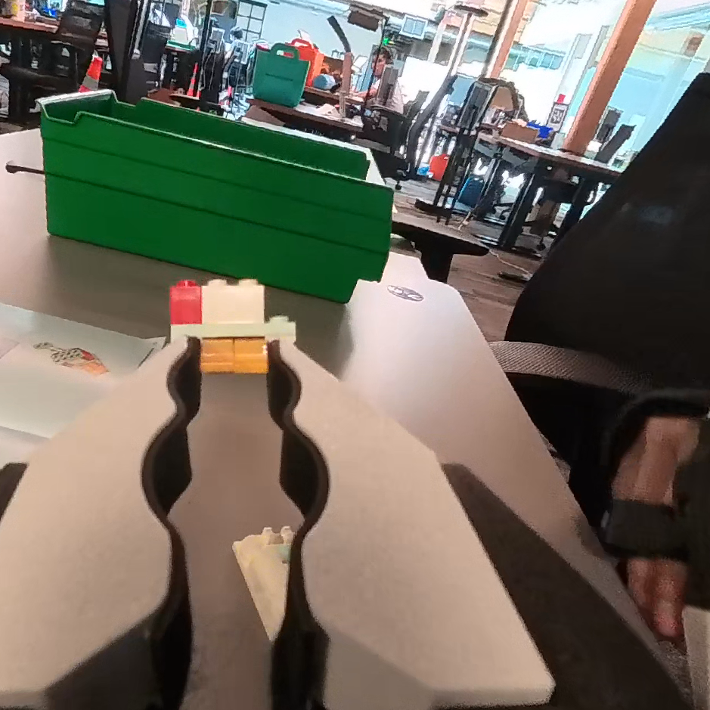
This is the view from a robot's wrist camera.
Q: Please compute the straight-line distance between the green plastic bin near (216, 199) and the spot at (410, 120). Measure in centimetres. A rough figure will do. Leave out the unit.
A: 418
Q: From where the camera stands, is the spot at (681, 294) or the green plastic bin near (216, 199) closer?
A: green plastic bin near (216, 199)
Q: How far away does the spot at (468, 569) sit from the point where this was shot? Measure in centimetres. A rough figure will do. Leave out the unit.
A: 8
